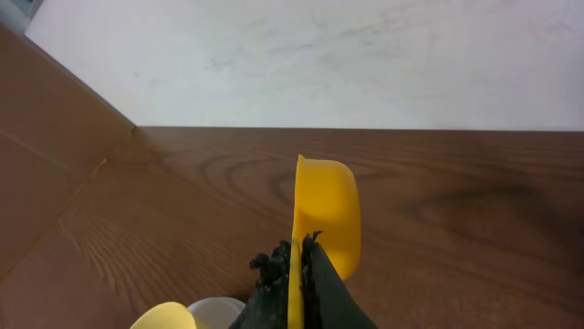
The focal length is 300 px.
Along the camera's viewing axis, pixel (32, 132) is 30.2 in out.
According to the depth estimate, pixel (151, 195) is 23.9 in from the camera.
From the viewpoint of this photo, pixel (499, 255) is 9.4 in away.
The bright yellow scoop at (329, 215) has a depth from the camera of 4.7 in.
